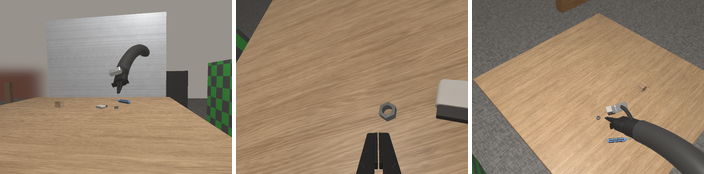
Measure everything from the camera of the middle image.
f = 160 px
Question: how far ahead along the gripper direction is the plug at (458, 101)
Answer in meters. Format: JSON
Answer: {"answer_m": 0.052}

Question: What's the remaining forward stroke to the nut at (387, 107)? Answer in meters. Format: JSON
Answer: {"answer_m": 0.071}

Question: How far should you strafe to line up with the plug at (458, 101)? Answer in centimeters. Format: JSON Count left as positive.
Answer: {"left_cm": -7.2}

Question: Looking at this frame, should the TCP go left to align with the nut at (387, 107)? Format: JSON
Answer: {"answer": false}

